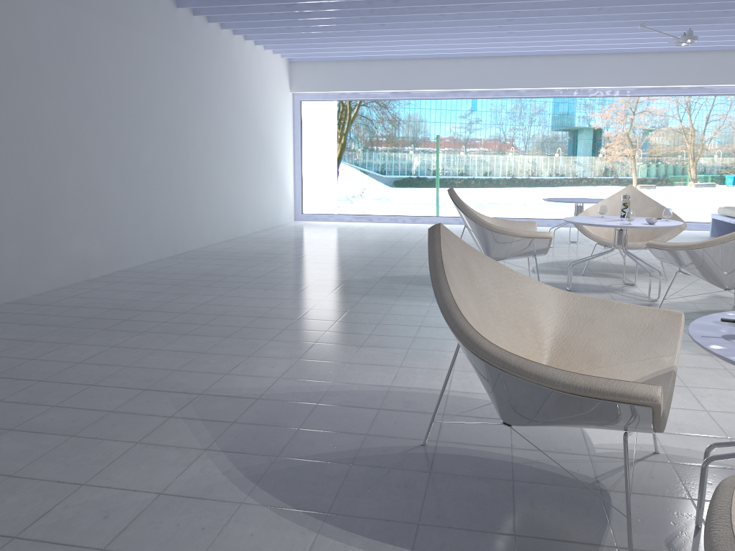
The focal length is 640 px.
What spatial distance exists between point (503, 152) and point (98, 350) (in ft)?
29.7

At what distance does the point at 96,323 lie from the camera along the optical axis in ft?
12.4

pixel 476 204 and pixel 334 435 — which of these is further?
pixel 476 204

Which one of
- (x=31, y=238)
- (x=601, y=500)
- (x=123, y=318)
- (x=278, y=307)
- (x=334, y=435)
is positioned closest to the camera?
(x=601, y=500)

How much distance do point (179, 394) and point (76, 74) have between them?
3.41 m

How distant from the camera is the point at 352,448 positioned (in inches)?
84.1

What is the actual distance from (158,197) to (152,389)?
387 cm

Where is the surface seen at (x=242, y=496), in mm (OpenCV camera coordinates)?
(-358, 635, 1831)

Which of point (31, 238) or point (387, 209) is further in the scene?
point (387, 209)

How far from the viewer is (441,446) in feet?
7.07

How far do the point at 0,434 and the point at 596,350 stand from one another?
2074mm

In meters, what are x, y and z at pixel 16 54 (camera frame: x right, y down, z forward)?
(-2.37, -1.50, 4.31)

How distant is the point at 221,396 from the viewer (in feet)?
8.55

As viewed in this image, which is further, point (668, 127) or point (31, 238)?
point (668, 127)

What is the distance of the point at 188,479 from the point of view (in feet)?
6.31

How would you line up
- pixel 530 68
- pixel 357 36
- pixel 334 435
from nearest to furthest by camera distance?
pixel 334 435 → pixel 357 36 → pixel 530 68

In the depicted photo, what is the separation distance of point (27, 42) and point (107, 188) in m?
1.31

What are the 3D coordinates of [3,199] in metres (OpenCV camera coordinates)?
(-2.43, -0.51, 4.25)

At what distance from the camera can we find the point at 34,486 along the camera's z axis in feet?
6.16

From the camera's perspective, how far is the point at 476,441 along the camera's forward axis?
2.20 m

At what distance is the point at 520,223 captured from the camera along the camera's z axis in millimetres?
5266

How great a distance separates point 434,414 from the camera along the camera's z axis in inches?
83.8

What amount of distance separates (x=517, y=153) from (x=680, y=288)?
6493 mm
